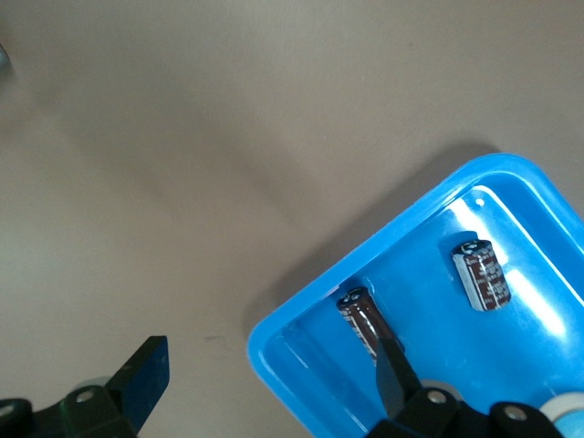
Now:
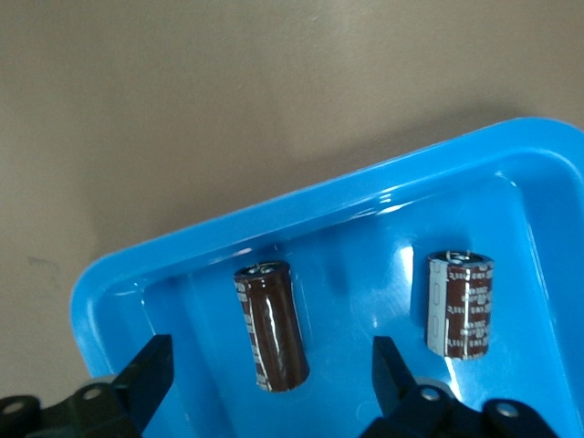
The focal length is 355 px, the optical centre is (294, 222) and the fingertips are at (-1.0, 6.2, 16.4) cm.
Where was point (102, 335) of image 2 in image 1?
[274, 370]
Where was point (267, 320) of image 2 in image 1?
[367, 326]
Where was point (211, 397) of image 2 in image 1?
[345, 381]
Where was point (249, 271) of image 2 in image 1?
[344, 300]
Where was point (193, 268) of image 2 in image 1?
[309, 310]
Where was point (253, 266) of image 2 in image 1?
[345, 296]
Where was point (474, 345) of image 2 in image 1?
[499, 298]
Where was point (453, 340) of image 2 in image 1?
[485, 299]
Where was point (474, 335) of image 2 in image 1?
[496, 292]
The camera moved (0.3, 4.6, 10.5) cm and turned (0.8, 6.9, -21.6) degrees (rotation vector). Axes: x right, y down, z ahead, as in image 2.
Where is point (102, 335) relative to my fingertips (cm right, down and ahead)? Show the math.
In image 1: (274, 370)
Lens distortion: small
Without the rotation = (274, 370) rotated by (-0.8, -6.9, 21.6) degrees = (175, 353)
Parallax in x = 175 − 102 = 73 px
Pixels from centre = 175 − 294 = -119 px
Depth = (focal length × move right − pixels from centre × move ahead) ÷ parallax = (355 × 0.3 − (-119) × 10.5) ÷ 73 = (106.5 − (-1249.5)) ÷ 73 = 1356 ÷ 73 = 18.6 cm
Right of the camera ≈ -10.2 cm
Down from the camera ≈ 6.0 cm
Offset = (right, down, depth) − fingertips = (-10.2, 6.0, 18.6) − (-1.0, 6.2, 16.4) = (-9.2, -0.2, 2.2) cm
Between the fingers? no
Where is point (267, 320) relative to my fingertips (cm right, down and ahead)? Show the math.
In image 1: (367, 326)
Lens distortion: small
Without the rotation = (367, 326) rotated by (-0.8, -6.9, 21.6) degrees = (281, 342)
Parallax in y = 342 − 320 = 22 px
Pixels from centre = 342 − 222 = 120 px
Depth = (focal length × move down − pixels from centre × move ahead) ÷ parallax = (355 × 4.6 − 120 × 10.5) ÷ 22 = (1633 − 1260) ÷ 22 = 373 ÷ 22 = 17.0 cm
Right of the camera = (x − centre x) × depth ÷ focal length = (267 − 294) × 17.0 ÷ 355 = -1.3 cm
Down from the camera = (y − centre y) × depth ÷ focal length = (320 − 222) × 17.0 ÷ 355 = 4.7 cm
Offset = (right, down, depth) − fingertips = (-1.3, 4.7, 17.0) − (-1.0, 6.2, 16.4) = (-0.3, -1.5, 0.6) cm
Between the fingers? maybe
